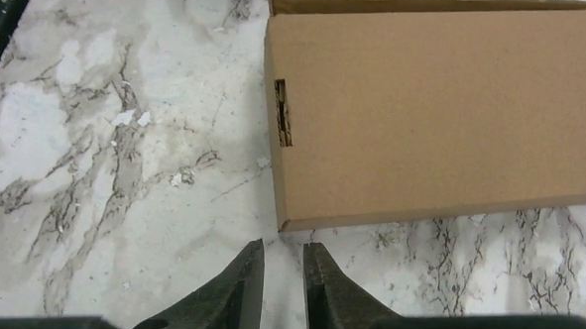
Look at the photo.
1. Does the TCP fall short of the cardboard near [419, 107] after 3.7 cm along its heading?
yes
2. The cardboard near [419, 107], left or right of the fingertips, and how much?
My estimate is 5.9 cm right.
